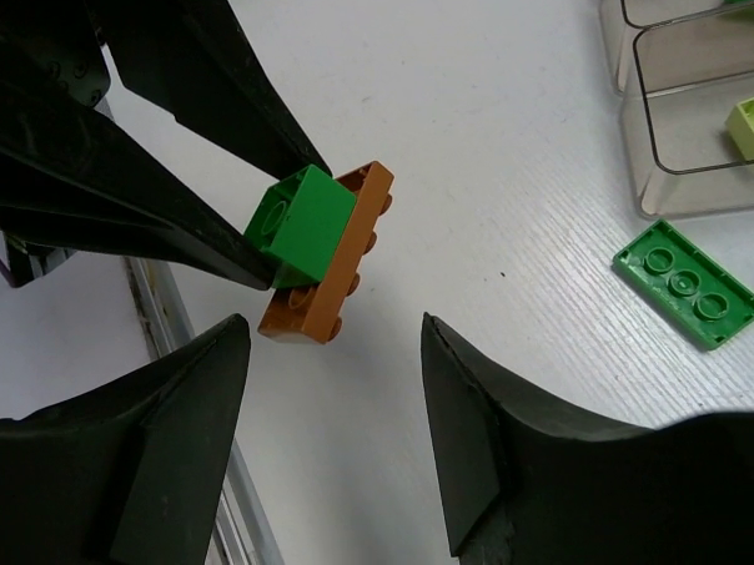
If the image is rotated 180 degrees, which side of the orange-brown lego located at (300, 314) does the green brick located at (735, 127) end up on: right or left?
Answer:
left
If the green brick located at (735, 127) got shoved toward the orange-brown lego located at (300, 314), would it move to the right from the camera's view?
Answer:
no
A person stands in front of the camera, facing it. Which of their hands, right or left, is nearer to the green lego located at (697, 293)?
Answer:
left
If they were exactly equal in size, which would fill less of the frame: the orange-brown lego located at (300, 314) or the green lego located at (697, 293)?
Answer:
the green lego
Hit the green lego located at (697, 293) from its right side, as seen in the image: would it move toward the picture's middle?
Answer:
yes
If a sensor reports each object's distance from the lens in meters, which reading would be lower, the green lego located at (697, 293) or the orange-brown lego located at (300, 314)?
Answer:
the orange-brown lego
